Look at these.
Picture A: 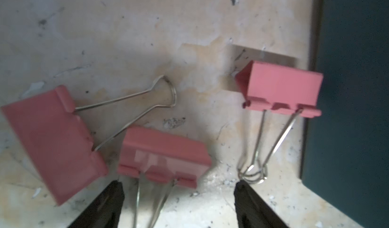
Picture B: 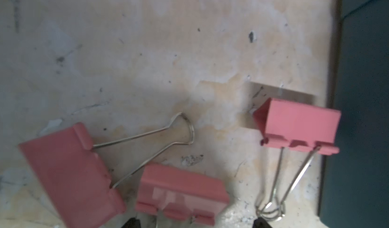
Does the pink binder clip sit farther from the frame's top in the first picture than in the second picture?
no
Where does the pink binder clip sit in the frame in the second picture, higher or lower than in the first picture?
lower
